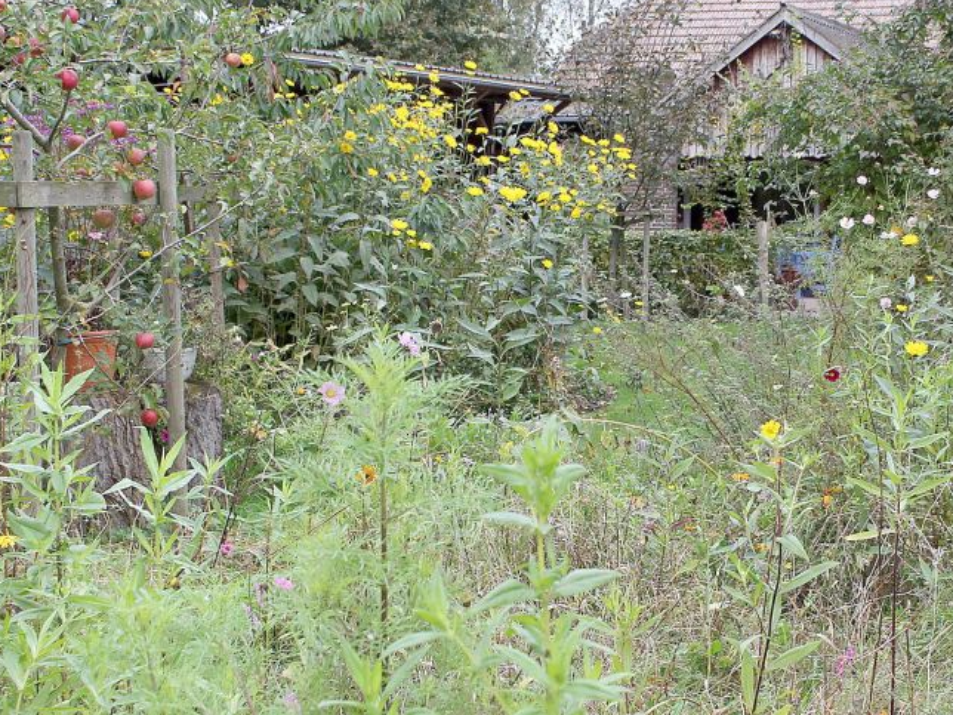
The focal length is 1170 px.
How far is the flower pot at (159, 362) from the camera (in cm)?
474.2
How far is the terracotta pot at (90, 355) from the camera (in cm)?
448.0
